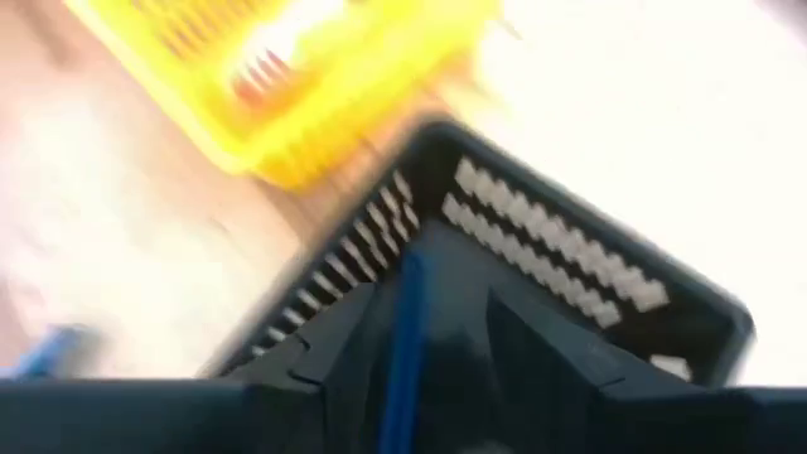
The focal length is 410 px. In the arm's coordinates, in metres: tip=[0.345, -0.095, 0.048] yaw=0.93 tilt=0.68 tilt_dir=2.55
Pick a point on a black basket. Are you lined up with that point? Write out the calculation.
Black basket: pixel (628, 294)
Going straight down, the gripper lands at: (431, 320)
Offset right in the image ~ 0.065 m
Offset up in the image ~ 0.005 m
Image right, in the arm's axes = (cos(yaw), sin(yaw)) = (cos(0.93), sin(0.93)) = (0.598, 0.802)
Image up, in the arm's axes = (-sin(yaw), cos(yaw)) = (-0.802, 0.598)
Move = offset right * image right + offset up * image up = 0.065 * (0.598, 0.802) + 0.005 * (-0.802, 0.598) = (0.035, 0.055) m
New position = tip + move = (0.345, -0.095) + (0.035, 0.055) = (0.380, -0.040) m
Length of the move = sqrt(0.035**2 + 0.055**2) = 0.065 m
Lined up (within 0.02 m)? 0.065 >= 0.02, so no
